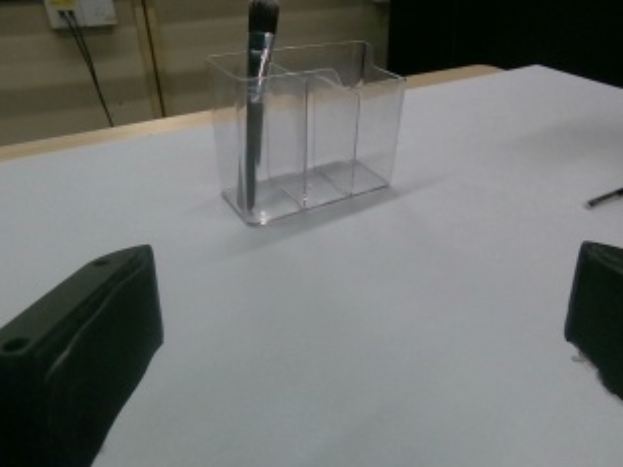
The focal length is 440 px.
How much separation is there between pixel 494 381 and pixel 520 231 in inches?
5.55

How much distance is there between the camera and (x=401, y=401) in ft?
0.634

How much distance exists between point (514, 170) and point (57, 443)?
1.308 ft

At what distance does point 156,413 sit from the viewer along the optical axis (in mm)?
187

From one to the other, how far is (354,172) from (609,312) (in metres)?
0.253

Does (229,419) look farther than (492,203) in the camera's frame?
No

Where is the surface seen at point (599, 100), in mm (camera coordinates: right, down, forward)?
(371, -172, 552)

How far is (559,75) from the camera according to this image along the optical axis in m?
0.640

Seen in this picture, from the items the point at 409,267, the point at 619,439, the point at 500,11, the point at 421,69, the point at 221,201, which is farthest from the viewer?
the point at 421,69

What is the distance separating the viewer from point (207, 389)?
197 millimetres

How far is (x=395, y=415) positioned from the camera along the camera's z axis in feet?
0.616

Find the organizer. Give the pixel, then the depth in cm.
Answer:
(326, 120), 28.5 cm

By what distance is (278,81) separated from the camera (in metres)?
0.252

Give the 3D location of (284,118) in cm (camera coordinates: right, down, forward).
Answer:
(-1.7, -7.0, 26.7)

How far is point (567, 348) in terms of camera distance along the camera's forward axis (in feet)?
0.721

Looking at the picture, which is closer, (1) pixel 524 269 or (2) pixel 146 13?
(1) pixel 524 269

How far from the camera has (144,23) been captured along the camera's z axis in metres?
1.338

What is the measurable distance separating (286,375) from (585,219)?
259mm
